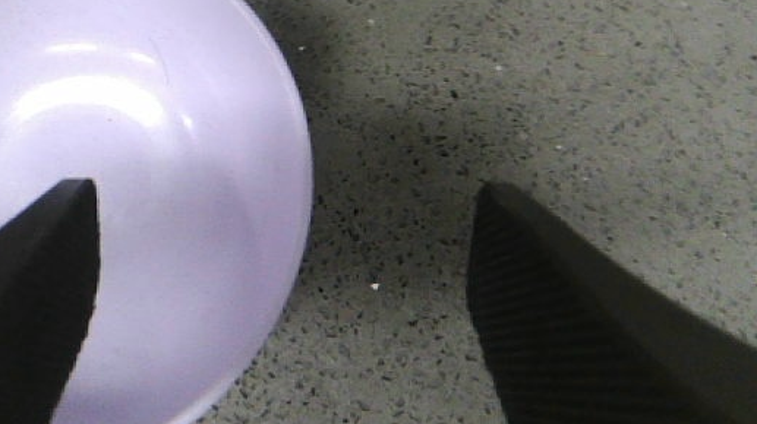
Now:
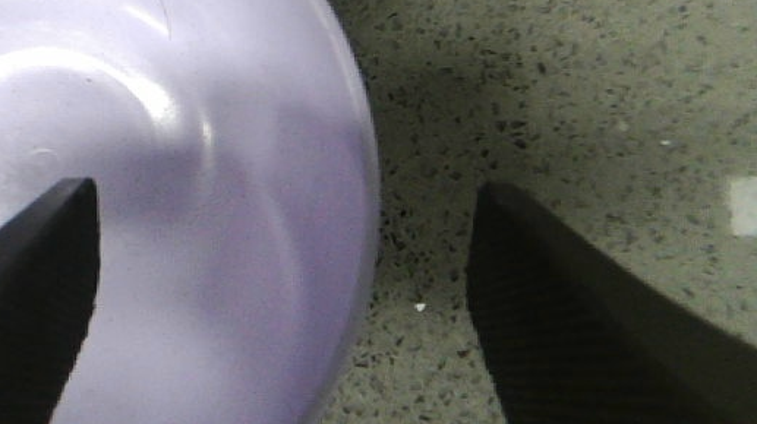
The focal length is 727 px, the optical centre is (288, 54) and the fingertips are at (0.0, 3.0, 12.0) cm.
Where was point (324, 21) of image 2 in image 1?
[276, 60]
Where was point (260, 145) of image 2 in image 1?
[234, 151]
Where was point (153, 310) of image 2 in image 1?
[157, 284]
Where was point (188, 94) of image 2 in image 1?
[181, 122]
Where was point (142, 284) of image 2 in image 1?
[148, 267]
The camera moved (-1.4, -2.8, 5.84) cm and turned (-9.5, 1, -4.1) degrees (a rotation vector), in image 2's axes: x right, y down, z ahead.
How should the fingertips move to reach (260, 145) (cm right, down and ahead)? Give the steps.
In image 1: (234, 151)
Lens distortion: small
Corrected for the turn = (234, 151) rotated by (9.5, -1, 4.1) degrees = (219, 26)
Shift in y = 26 − 145 = -119 px
Pixels from centre = 26 − 54 = -28 px
Depth = (focal length × move down − pixels from centre × move ahead) / shift = (727 × (-2.8) − (-28) × 5.84) / (-119) = (-2035.6 − (-163.52)) / (-119) = -1872.08 / (-119) = 15.7 cm
Right of the camera = (x − centre x) × depth / focal length = (260 − 288) × 15.7 / 727 = -0.6 cm
Down from the camera = (y − centre y) × depth / focal length = (145 − 54) × 15.7 / 727 = 2.0 cm
From the fingertips = (right, down, depth) − fingertips = (-0.6, 2.0, 15.7) − (0.0, 3.0, 12.0) = (-0.6, -1.0, 3.7) cm
If I closed now, would that point be between the fingertips? no
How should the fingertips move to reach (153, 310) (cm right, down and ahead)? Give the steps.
In image 1: (157, 284)
Lens distortion: small
Corrected for the turn = (157, 284) rotated by (9.5, -1, 4.1) degrees = (137, 148)
Shift in y = 148 − 310 = -162 px
Pixels from centre = 148 − 54 = 94 px
Depth = (focal length × move down − pixels from centre × move ahead) / shift = (727 × (-2.8) − 94 × 5.84) / (-162) = (-2035.6 − 548.96) / (-162) = -2584.56 / (-162) = 16.0 cm
Right of the camera = (x − centre x) × depth / focal length = (153 − 288) × 16.0 / 727 = -3.0 cm
Down from the camera = (y − centre y) × depth / focal length = (310 − 54) × 16.0 / 727 = 5.6 cm
From the fingertips = (right, down, depth) − fingertips = (-3.0, 5.6, 16.0) − (0.0, 3.0, 12.0) = (-3.0, 2.6, 4.0) cm
If I closed now, would that point be between the fingertips? no
